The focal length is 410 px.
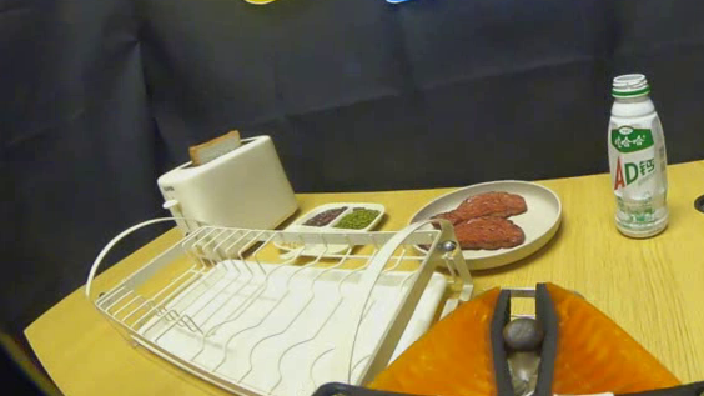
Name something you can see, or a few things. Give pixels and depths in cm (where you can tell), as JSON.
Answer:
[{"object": "white toaster", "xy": [230, 184], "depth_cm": 65.4}, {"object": "white drink bottle", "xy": [637, 158], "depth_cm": 31.6}, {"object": "orange basket", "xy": [589, 355]}, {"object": "white wire dish rack", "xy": [265, 305]}, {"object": "slim spoon", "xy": [523, 336]}]

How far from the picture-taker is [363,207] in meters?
0.682

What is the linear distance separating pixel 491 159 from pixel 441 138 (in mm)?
95

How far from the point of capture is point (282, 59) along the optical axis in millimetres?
777

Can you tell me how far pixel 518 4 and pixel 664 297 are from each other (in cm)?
50.1

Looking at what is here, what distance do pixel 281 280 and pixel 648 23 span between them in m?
0.656

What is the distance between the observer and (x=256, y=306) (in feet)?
1.593

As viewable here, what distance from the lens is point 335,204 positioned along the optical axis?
0.743m

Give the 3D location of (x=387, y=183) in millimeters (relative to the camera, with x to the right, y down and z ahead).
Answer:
(68, -33, 785)

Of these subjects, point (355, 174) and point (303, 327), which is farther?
point (355, 174)

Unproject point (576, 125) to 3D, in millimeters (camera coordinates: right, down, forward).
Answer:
(338, -124, 545)

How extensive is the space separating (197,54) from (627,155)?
940mm

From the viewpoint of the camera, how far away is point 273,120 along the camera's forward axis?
2.809 ft

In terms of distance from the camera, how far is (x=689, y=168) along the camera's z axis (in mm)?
437

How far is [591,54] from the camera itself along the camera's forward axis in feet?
1.576

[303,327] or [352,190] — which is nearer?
[303,327]

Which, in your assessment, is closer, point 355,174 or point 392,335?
point 392,335

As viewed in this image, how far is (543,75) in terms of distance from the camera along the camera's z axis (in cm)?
53.5
